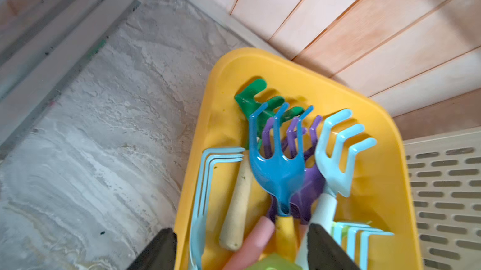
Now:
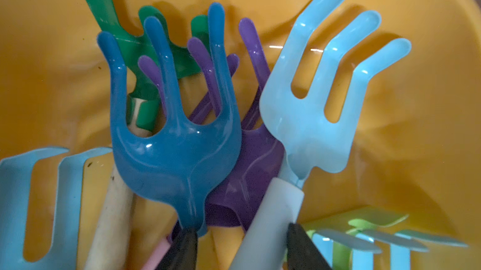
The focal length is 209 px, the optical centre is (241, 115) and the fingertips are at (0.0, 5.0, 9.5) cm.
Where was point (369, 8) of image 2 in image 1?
[360, 122]
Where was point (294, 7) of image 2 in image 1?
[325, 111]
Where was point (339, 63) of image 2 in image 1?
[343, 143]
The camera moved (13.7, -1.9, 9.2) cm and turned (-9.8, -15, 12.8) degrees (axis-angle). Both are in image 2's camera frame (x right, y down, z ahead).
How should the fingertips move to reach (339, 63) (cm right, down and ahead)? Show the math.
In image 1: (343, 143)
Lens distortion: small
With the camera's turn undone = (343, 143) rotated by (9.8, 15, -12.8) degrees = (423, 74)
Parallax in x = 423 - 339 = 84 px
Pixels from centre = 423 - 241 = 182 px
Depth = (focal length × move right - pixels from centre × move ahead) / parallax = (209 × 13.7 - 182 × 9.2) / 84 = (2863.3 - 1674.4) / 84 = 1188.9 / 84 = 14.2 cm
Right of the camera ≈ 6.7 cm
Down from the camera ≈ -3.3 cm
From the fingertips = (right, down, depth) - fingertips = (6.7, -3.3, 14.2) - (0.0, 5.0, 9.5) = (6.7, -8.3, 4.7) cm
Between the fingers? no
